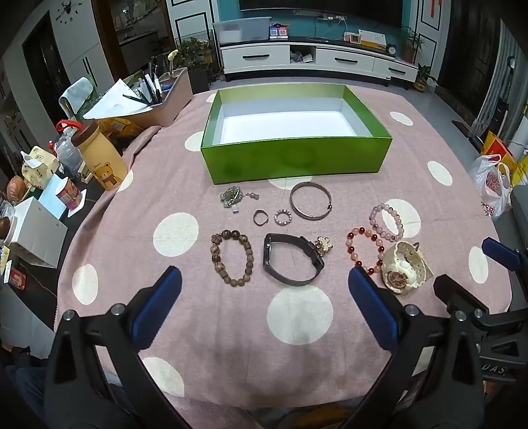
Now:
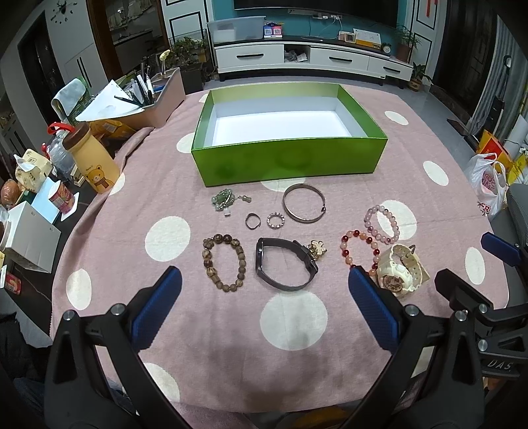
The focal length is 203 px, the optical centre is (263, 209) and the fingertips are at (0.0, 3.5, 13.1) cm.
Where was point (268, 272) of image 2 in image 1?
[275, 267]
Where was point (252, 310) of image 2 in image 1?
[259, 304]
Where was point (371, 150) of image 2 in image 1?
[376, 150]
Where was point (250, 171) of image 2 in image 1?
[257, 169]
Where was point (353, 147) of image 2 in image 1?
[358, 146]
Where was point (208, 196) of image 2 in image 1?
[216, 194]
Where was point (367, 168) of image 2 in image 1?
[372, 167]
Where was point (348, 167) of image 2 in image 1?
[354, 166]
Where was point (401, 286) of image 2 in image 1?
[405, 282]
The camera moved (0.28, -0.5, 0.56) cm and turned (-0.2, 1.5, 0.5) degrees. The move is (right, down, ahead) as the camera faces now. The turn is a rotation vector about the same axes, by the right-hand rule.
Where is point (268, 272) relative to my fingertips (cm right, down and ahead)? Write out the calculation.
Same point in image 1: (275, 267)
Lens distortion: small
Without the rotation = (275, 267) rotated by (0.2, -1.5, -0.5) degrees = (270, 266)
Disparity in y = 266 - 272 = -6 px, too small to triangulate
Depth by eye ~ 22.7 cm
Right of the camera ~ 0.5 cm
Down from the camera ~ 7.3 cm
From the fingertips = (right, down, depth) - fingertips = (0.5, 7.3, 22.7) - (0.0, 3.5, 13.1) = (0.5, 3.8, 9.6) cm
Between the fingers? no
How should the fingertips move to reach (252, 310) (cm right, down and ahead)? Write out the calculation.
Same point in image 1: (259, 304)
Lens distortion: small
Without the rotation = (259, 304) rotated by (0.2, -1.5, -0.5) degrees = (255, 303)
Disparity in y = 303 - 310 = -7 px, too small to triangulate
Depth by eye ~ 20.2 cm
Right of the camera ~ -1.3 cm
Down from the camera ~ 11.0 cm
From the fingertips = (right, down, depth) - fingertips = (-1.3, 11.0, 20.2) - (0.0, 3.5, 13.1) = (-1.3, 7.5, 7.1) cm
Between the fingers? no
